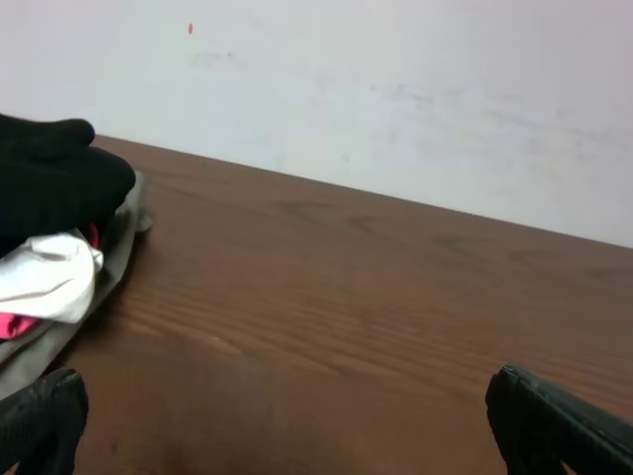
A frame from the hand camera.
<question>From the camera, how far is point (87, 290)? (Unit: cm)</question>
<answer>Looks like 23.8 cm.</answer>
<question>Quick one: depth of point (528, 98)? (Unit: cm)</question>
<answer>About 55.3 cm.</answer>
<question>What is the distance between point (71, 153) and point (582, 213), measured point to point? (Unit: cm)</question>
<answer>64.2 cm</answer>
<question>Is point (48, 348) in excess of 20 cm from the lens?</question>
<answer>Yes</answer>
